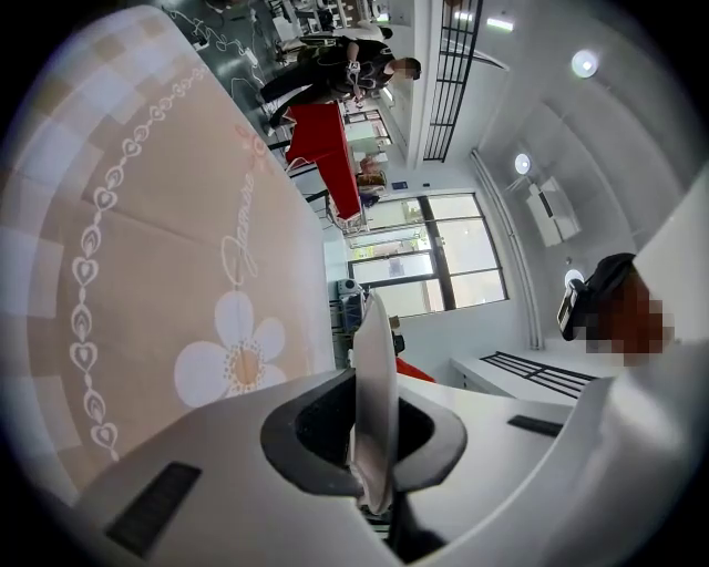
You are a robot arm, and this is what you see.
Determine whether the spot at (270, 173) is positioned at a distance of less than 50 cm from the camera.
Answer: Yes.
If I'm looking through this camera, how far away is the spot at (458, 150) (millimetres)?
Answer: It's 3847 mm away.
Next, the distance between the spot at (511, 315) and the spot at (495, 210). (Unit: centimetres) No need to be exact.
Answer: Around 292 cm.
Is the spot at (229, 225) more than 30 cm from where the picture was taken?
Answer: No.
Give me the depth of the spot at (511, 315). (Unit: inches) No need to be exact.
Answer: I'd estimate 132 in.
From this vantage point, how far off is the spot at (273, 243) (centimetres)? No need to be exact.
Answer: The camera is 26 cm from the spot at (273, 243).
